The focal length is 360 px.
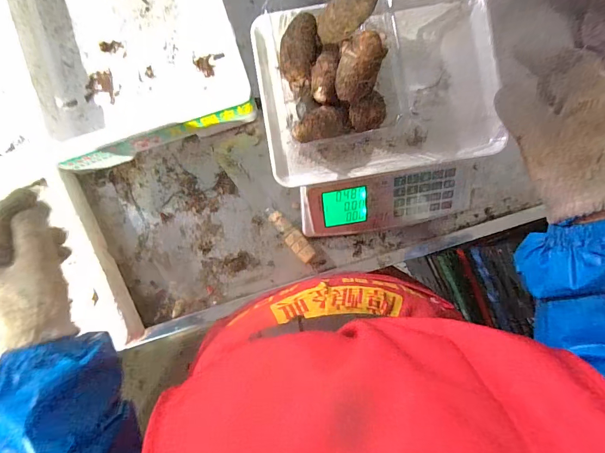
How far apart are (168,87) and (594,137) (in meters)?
0.49

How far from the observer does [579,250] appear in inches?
11.04

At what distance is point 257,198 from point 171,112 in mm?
172

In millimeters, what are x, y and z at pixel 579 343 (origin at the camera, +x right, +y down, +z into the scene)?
(217, 93, 280)

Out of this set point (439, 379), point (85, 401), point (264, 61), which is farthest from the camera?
point (264, 61)

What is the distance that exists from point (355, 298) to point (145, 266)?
1.105 feet

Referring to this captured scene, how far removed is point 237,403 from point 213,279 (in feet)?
1.04

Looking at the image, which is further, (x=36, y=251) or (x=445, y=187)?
(x=445, y=187)

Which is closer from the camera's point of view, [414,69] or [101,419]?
[101,419]

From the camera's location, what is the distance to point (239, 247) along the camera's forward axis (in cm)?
52.2

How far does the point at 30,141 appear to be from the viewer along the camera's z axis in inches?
22.07

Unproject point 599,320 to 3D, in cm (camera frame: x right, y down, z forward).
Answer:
(22.4, 7.1, 27.1)

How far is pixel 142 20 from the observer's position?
51.8 cm

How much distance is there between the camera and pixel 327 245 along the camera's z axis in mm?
520

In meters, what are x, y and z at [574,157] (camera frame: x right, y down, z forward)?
(0.204, -0.050, 0.279)

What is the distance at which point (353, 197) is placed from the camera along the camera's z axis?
47.2 cm

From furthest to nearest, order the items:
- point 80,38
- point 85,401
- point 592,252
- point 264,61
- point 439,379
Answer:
point 80,38, point 264,61, point 85,401, point 592,252, point 439,379

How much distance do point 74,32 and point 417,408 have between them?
0.63 metres

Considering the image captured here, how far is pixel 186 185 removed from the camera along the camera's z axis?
1.727ft

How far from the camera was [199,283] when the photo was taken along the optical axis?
518 millimetres

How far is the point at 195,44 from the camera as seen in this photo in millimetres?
515

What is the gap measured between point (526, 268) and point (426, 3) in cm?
32.9

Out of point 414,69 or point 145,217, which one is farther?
point 145,217
